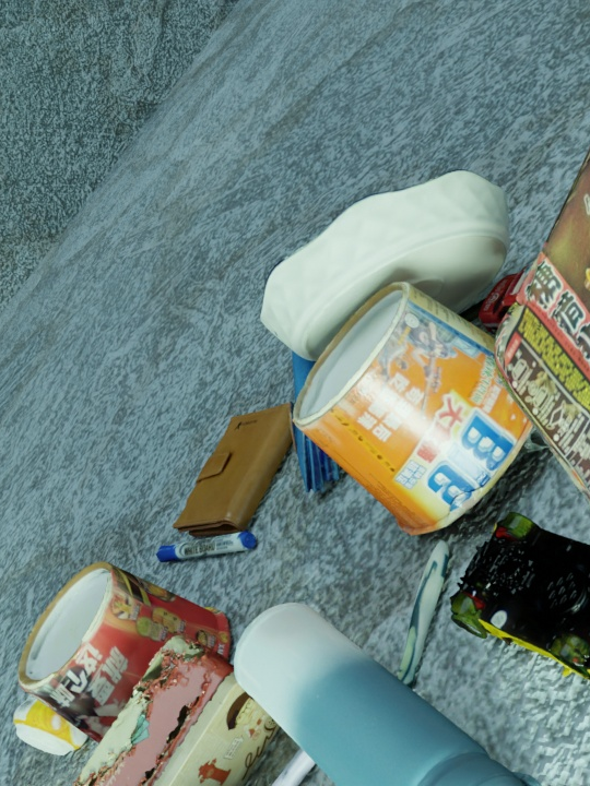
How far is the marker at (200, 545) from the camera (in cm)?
89.6
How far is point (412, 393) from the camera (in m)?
0.62
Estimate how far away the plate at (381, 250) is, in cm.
75.6
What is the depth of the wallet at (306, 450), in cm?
84.5
